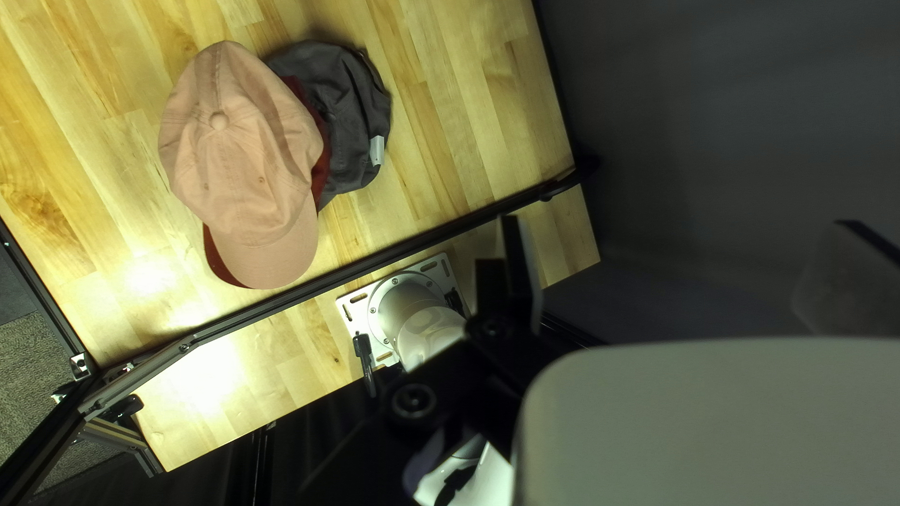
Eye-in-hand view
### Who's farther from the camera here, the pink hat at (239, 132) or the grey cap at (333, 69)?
The grey cap

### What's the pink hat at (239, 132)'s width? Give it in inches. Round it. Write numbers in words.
Seven inches

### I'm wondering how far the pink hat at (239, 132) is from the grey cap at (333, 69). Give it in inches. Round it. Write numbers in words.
Six inches

